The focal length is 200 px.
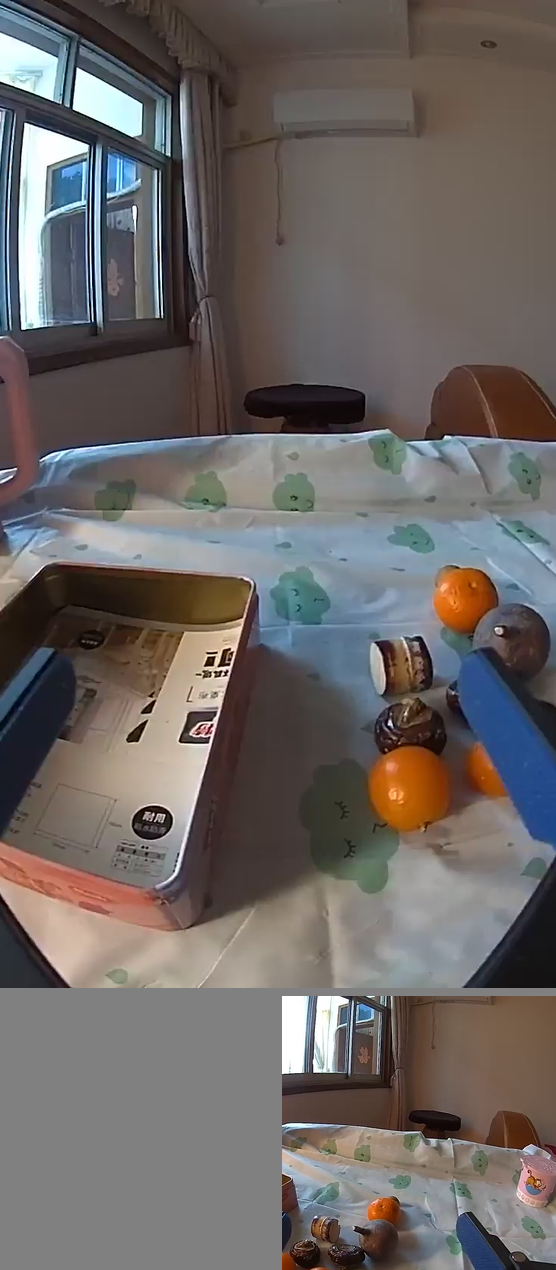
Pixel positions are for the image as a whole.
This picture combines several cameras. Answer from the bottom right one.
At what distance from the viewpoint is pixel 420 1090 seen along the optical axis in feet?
8.869

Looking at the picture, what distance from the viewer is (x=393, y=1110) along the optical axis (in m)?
2.515

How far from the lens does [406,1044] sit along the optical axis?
7.914 ft

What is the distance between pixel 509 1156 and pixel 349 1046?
1848 millimetres

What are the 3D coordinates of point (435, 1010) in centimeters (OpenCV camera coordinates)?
(32.4, -167.6, 237.7)

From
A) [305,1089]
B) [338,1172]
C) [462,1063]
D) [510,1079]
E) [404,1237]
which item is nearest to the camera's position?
[404,1237]

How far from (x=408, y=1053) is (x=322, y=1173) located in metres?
2.496

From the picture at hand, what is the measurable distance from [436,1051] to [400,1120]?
1.065m

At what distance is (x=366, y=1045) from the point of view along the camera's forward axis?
213.8 centimetres

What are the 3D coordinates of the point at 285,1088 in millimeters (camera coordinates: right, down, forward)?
(-925, -346, 1160)

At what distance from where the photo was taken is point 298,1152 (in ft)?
1.434

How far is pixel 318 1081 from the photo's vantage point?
4.893ft

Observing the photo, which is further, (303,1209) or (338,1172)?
(338,1172)

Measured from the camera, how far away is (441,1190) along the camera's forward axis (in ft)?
1.252

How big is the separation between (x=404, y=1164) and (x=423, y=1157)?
0.049m

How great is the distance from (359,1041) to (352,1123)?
947 mm

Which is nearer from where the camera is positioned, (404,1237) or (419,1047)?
(404,1237)

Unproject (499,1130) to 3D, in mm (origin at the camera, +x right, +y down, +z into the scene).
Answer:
(651, -34, 1512)

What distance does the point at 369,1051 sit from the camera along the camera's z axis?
222.4cm

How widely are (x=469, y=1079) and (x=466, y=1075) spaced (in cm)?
5.2

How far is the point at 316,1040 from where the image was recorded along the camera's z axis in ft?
4.761

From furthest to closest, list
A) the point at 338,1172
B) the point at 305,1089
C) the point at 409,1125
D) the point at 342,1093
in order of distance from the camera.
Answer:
1. the point at 409,1125
2. the point at 342,1093
3. the point at 305,1089
4. the point at 338,1172

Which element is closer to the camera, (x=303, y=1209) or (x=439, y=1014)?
(x=303, y=1209)
